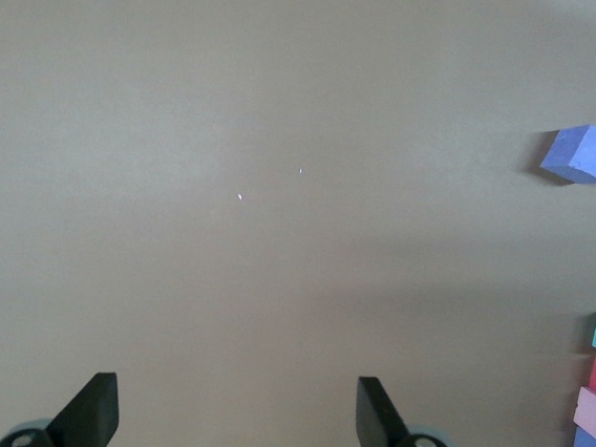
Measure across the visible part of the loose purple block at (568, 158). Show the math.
Physical size ≈ 7.3 cm
Opposite edges: (568, 128), (568, 179)
Apparent size = 179 − 128 = 51 px
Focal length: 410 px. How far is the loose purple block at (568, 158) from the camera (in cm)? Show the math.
Distance from the camera = focal length × physical size ÷ apparent size = 410 × 7.3 ÷ 51 = 58.7 cm
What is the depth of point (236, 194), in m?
0.625
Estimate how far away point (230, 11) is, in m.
0.591
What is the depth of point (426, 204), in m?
0.619
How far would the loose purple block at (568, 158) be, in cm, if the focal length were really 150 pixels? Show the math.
Distance from the camera = focal length × physical size ÷ apparent size = 150 × 7.3 ÷ 51 = 21.5 cm
